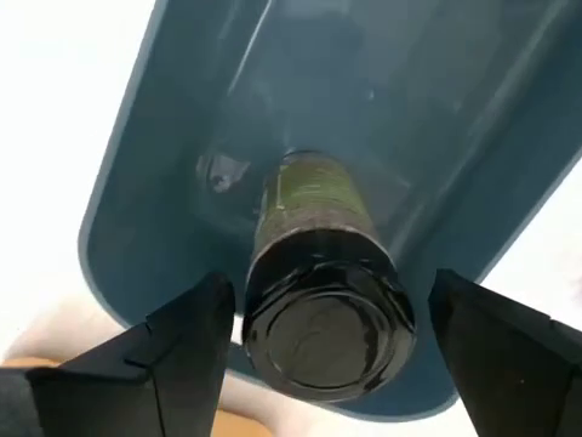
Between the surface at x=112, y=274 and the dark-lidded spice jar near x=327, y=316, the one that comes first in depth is the dark-lidded spice jar near x=327, y=316.
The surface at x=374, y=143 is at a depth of 180 millimetres.
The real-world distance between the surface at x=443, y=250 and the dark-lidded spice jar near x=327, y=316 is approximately 112 millimetres.
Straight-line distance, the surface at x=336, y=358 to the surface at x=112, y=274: 72 millimetres.
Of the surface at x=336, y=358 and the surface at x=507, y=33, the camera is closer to the surface at x=336, y=358.
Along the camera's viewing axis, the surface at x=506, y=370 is 72 millimetres out.
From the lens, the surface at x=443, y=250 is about 181 millimetres away.
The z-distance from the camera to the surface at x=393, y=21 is 160 millimetres.
